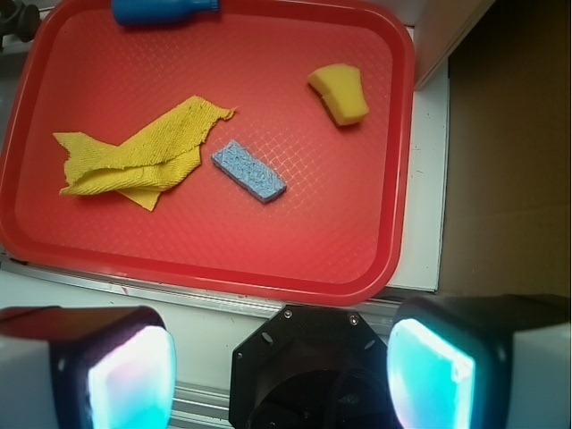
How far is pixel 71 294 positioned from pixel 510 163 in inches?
15.89

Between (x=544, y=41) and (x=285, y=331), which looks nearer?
(x=544, y=41)

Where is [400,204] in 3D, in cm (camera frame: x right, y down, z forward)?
(12.1, -1.4, 27.3)

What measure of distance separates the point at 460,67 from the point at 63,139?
0.410 meters

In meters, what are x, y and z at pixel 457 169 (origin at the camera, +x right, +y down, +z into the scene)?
(0.175, -0.047, 0.270)

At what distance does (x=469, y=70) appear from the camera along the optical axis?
0.259m

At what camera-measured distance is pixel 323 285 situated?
275 mm

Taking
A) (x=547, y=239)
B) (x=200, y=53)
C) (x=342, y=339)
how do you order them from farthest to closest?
(x=200, y=53), (x=342, y=339), (x=547, y=239)

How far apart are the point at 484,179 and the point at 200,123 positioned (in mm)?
256

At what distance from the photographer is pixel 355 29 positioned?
0.992ft

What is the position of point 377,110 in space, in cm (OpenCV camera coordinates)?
(10.7, -11.0, 29.4)

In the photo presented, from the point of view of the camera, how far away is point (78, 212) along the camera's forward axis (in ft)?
0.955

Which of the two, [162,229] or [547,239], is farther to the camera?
[162,229]

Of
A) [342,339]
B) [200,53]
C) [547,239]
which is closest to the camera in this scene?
[547,239]

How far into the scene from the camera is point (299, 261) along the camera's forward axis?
28.1 centimetres

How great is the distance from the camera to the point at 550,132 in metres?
0.163

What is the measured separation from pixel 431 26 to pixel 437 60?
0.146 feet

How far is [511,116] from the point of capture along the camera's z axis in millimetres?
200

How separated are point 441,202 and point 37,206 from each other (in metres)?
0.414

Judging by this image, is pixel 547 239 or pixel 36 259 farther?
pixel 36 259

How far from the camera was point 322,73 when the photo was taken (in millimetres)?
269

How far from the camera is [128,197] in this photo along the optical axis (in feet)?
0.933

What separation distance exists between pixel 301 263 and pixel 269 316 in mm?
60
